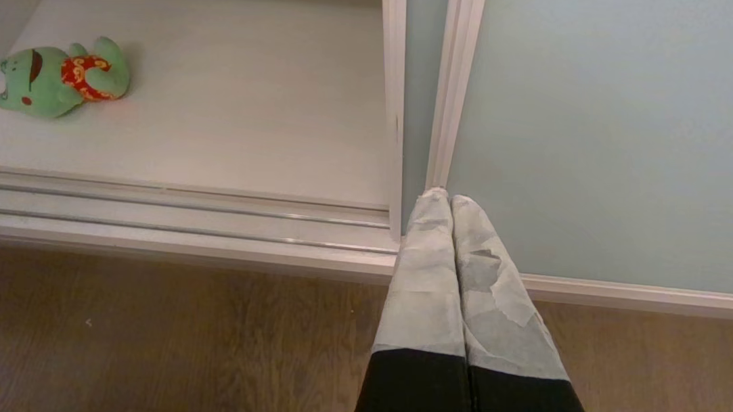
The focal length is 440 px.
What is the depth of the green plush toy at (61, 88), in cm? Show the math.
Real size ~ 10.6 cm
Endpoints: (55, 47), (65, 112)
Apparent size = sqrt((65 - 55)**2 + (112 - 47)**2) = 66 px
Depth = focal length * real size / apparent size = 440 * 10.6 / 66 = 70.7 cm
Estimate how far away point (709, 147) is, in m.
0.341
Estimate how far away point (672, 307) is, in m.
0.733
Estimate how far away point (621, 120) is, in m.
0.318
